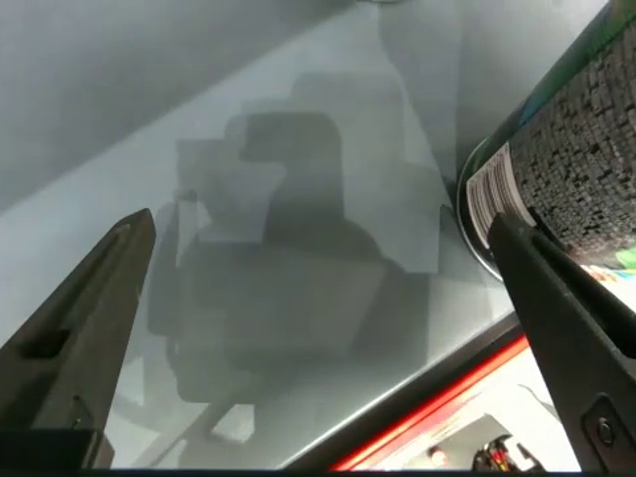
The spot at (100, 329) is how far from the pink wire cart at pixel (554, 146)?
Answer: can't see any pink wire cart
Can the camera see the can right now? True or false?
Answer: true
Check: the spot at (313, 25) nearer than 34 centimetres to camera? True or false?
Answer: true
